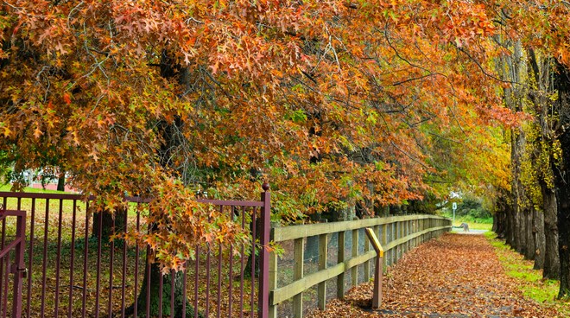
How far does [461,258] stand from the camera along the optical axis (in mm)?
26918

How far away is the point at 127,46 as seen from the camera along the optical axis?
584 centimetres

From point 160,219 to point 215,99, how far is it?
11.2 feet

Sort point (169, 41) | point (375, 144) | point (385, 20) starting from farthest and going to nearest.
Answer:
point (375, 144)
point (385, 20)
point (169, 41)

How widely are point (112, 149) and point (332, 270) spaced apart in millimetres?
6217

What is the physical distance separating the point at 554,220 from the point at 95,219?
11.0 metres

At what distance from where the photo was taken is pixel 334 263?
13310mm

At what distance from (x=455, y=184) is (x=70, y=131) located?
28.4m

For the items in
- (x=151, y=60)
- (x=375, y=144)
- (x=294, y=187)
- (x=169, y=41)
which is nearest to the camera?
(x=169, y=41)

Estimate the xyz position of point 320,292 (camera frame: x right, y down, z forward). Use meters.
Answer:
(0.55, 2.08, 11.83)

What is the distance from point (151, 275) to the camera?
10.8 m

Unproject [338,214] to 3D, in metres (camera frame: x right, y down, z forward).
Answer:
(1.49, 1.56, 21.27)

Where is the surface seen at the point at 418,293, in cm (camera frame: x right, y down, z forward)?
(262, 264, 1501)

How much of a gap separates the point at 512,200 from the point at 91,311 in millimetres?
24775

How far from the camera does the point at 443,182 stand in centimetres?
3170

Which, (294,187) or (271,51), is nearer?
(271,51)

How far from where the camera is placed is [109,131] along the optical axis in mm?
6172

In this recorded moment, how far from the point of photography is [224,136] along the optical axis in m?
9.41

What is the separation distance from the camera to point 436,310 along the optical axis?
12.5 metres

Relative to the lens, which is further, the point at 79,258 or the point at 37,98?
the point at 79,258

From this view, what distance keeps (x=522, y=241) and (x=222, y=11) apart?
27013mm

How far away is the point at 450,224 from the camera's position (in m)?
64.0
